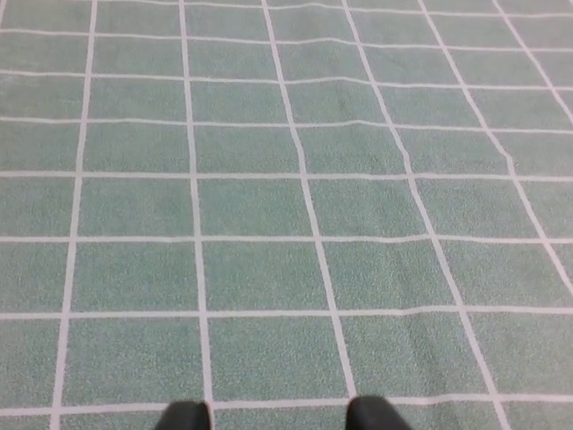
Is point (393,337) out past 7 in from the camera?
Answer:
Yep
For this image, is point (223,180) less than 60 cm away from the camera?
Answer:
Yep
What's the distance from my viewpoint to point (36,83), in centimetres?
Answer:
Looks like 38.1 cm.
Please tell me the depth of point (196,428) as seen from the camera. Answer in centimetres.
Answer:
10.3 cm.
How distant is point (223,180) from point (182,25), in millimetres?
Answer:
About 132 mm.
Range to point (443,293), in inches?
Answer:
Maybe 12.2 in.
